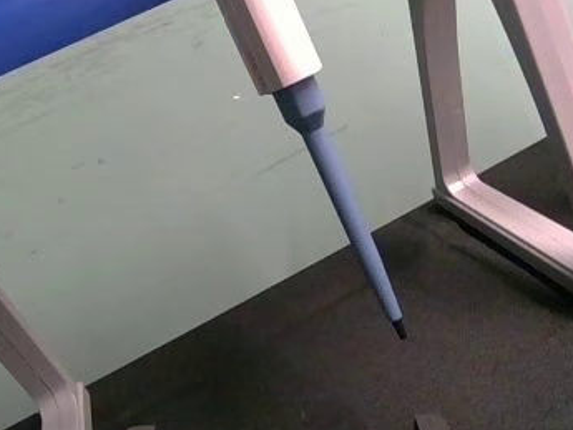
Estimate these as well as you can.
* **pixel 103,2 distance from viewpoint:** 23.9 cm
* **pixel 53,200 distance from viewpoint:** 65.6 cm
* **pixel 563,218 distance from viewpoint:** 38.0 cm
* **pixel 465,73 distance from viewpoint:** 79.0 cm
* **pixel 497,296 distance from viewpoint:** 35.5 cm
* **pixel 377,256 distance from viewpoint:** 25.9 cm
